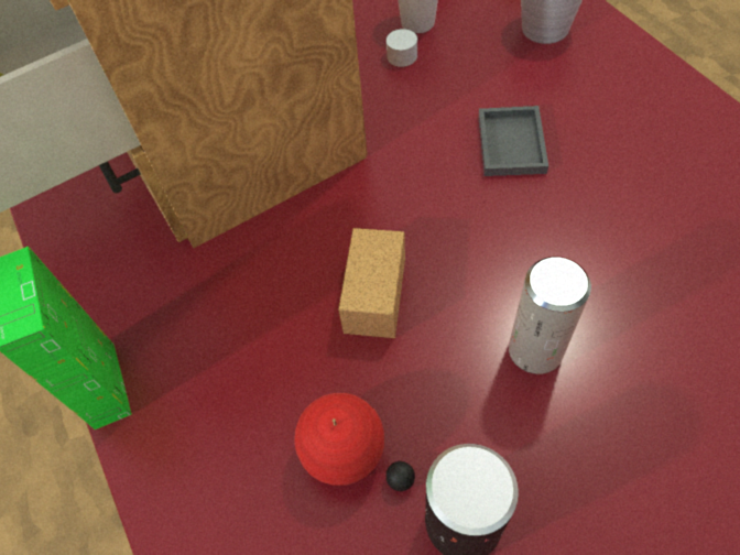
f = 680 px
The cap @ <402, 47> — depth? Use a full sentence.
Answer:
Looking through the camera, the cap @ <402, 47> is about 88.5cm away.
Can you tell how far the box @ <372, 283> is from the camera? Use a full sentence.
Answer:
From the lens, the box @ <372, 283> is about 67.3cm away.
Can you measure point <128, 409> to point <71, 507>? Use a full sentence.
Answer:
Between point <128, 409> and point <71, 507>, the distance is 109.3cm.
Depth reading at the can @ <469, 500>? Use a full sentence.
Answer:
The can @ <469, 500> sits 49.2cm from the camera.
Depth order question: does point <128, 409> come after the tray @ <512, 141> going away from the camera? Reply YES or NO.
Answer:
NO
